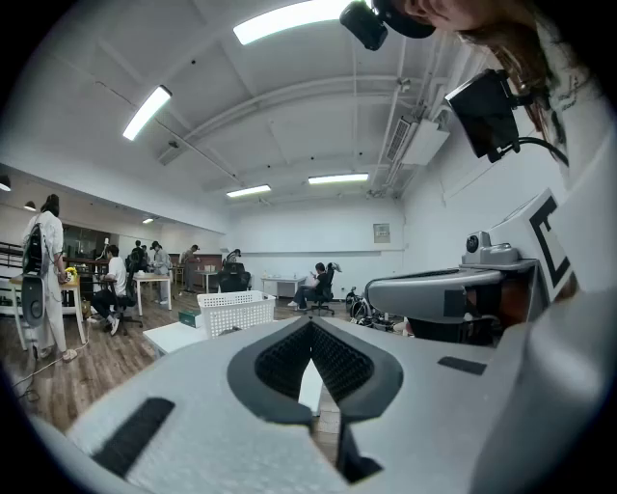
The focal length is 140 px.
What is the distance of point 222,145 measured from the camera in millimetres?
2401

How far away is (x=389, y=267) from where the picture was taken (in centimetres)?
376.6

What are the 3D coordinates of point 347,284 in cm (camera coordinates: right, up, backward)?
(114.3, -107.8, -399.5)

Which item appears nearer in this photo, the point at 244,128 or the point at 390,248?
the point at 244,128

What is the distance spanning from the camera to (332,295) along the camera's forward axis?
3.128 m

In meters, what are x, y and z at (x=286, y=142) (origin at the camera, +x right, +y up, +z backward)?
(-0.409, 2.073, -2.519)

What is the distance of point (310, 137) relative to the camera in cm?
241.2

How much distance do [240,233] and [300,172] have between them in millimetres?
2978

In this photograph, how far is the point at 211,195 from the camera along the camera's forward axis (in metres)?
4.088

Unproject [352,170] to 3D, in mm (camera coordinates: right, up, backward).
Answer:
(1033, 1754, -3048)

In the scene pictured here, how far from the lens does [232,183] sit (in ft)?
12.218

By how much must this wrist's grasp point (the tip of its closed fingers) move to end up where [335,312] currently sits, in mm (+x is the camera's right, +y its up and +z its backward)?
(667, -1505, -3128)

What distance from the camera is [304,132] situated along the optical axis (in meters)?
2.290

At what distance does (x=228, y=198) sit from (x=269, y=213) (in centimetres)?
154.0

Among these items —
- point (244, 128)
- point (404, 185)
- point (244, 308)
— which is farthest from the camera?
point (404, 185)

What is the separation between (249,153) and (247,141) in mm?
372

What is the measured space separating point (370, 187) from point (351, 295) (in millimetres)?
2930

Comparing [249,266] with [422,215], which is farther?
[249,266]

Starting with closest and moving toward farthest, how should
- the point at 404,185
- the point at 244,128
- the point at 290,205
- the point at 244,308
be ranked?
1. the point at 244,308
2. the point at 244,128
3. the point at 404,185
4. the point at 290,205

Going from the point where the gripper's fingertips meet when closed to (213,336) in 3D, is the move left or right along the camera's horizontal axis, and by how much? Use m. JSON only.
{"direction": "left", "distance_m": 0.387}

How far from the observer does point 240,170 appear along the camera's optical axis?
3288 millimetres

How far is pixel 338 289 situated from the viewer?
4036 mm

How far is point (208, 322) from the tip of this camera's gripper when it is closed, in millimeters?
582

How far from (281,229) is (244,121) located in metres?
3.059

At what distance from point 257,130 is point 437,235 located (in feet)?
12.784

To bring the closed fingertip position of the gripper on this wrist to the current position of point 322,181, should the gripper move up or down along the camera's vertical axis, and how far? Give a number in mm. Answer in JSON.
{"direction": "up", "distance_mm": 1411}

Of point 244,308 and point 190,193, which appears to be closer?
point 244,308
